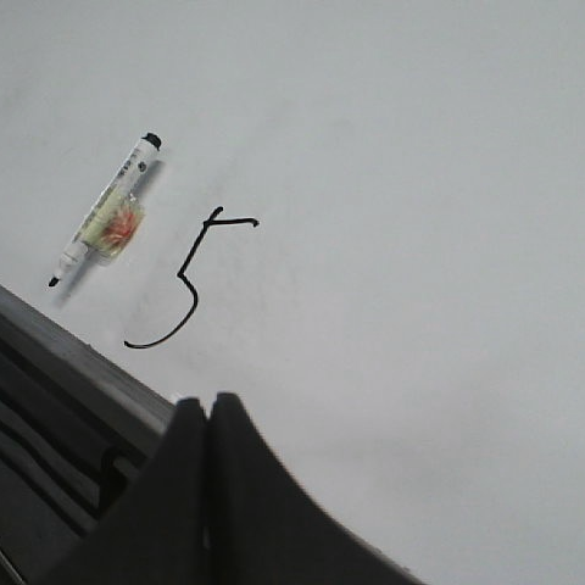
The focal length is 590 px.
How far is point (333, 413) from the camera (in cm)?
30.6
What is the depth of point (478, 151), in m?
0.321
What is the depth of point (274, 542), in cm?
6.7
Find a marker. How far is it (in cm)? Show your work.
Location: (113, 218)
Endpoints: (93, 204), (133, 231)
Size in the image = sqrt((133 - 93)^2 + (231 - 204)^2) = 48 px
Actual size ≈ 3.4 cm
Depth = focal length * actual size / size in the image = 590 * 3.4 / 48 = 41.8 cm
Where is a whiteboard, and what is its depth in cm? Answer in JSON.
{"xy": [397, 326], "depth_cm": 30.7}
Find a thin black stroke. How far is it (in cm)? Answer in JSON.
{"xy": [211, 222], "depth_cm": 40.4}
